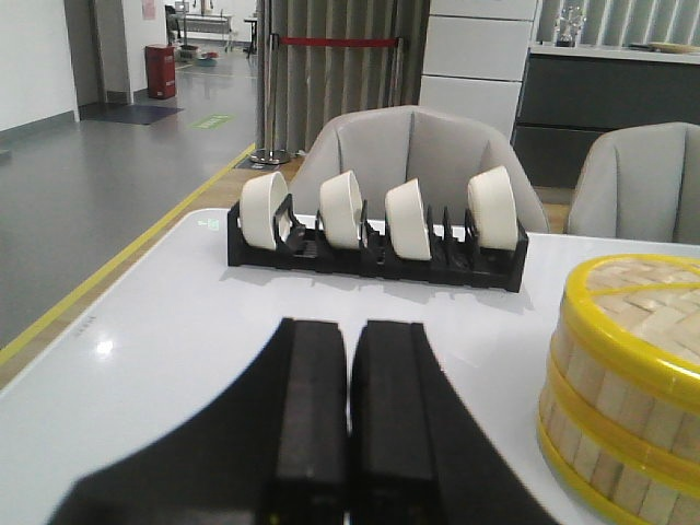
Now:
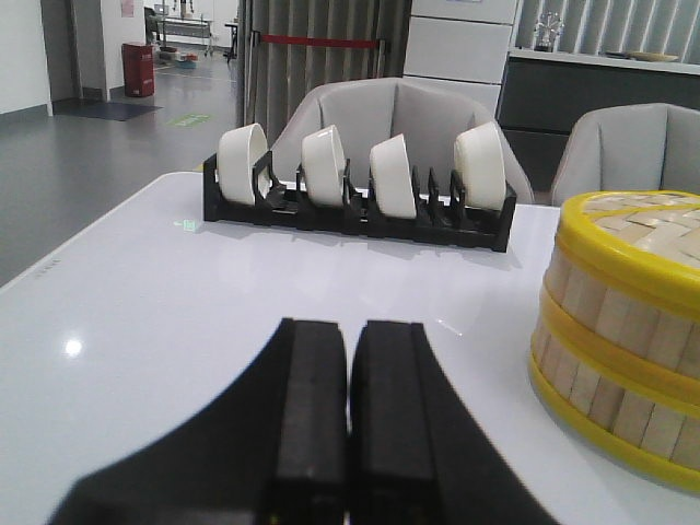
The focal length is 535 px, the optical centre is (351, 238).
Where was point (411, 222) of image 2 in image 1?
[426, 264]
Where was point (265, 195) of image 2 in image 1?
[285, 238]
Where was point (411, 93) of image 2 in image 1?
[427, 121]
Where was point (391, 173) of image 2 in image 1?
[405, 219]
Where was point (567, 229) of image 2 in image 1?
[569, 305]
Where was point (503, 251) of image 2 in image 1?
[516, 291]
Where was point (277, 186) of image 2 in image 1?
[297, 227]
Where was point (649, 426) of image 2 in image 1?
[645, 499]
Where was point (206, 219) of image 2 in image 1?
[230, 264]
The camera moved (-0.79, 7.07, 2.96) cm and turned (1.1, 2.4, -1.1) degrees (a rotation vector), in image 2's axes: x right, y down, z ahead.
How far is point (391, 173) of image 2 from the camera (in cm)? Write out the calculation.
In image 1: (405, 219)
Lens distortion: small
Without the rotation = (405, 219) rotated by (-1.1, -2.4, 1.1) degrees = (383, 230)
Disparity in y = 230 − 173 = 57 px
Pixels from centre = 230 − 238 = -8 px
Depth = (focal length × move down − pixels from centre × move ahead) / disparity = (535 × 7.07 − (-8) × 2.96) / 57 = (3782.45 − (-23.68)) / 57 = 3806.13 / 57 = 66.8 cm
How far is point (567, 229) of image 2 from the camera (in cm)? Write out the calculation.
In image 1: (569, 305)
Lens distortion: small
Without the rotation = (569, 305) rotated by (-1.1, -2.4, 1.1) degrees = (542, 318)
Disparity in y = 318 − 229 = 89 px
Pixels from centre = 318 − 238 = 80 px
Depth = (focal length × move down − pixels from centre × move ahead) / disparity = (535 × 7.07 − 80 × 2.96) / 89 = (3782.45 − 236.8) / 89 = 3545.65 / 89 = 39.8 cm
